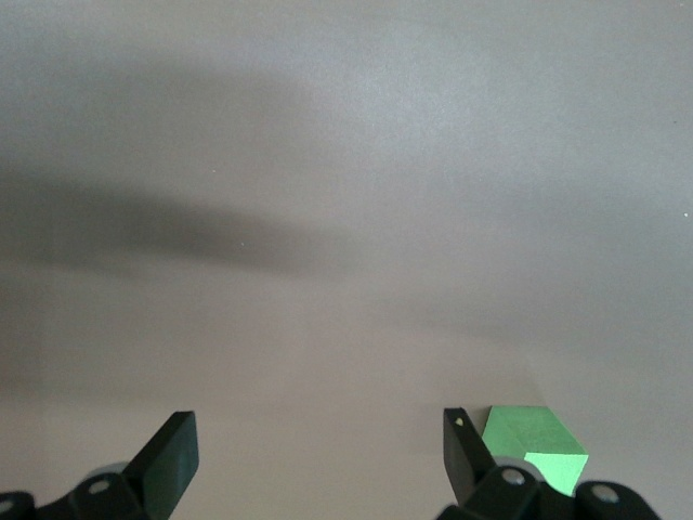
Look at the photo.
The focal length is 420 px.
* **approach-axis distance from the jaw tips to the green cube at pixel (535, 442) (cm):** 17.8
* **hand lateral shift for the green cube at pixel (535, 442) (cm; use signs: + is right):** 17.2
